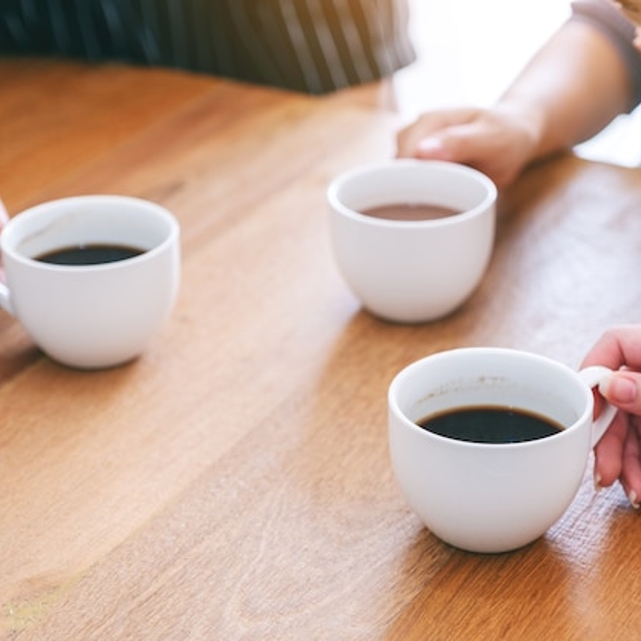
### For the cup rim near (477, 445) and the point at (105, 314), whose distance to the camera is larger?
the point at (105, 314)

### Is it the case that the point at (484, 139) lies farther from the camera than the black coffee in cup near (491, 425)? Reply YES or NO.
YES

### From this vantage point, how far off is the point at (108, 503)?
~0.810 m

### Distance of the cup rim near (477, 445) relative to the white ceramic coffee cup near (492, 471)?
~0.014 m

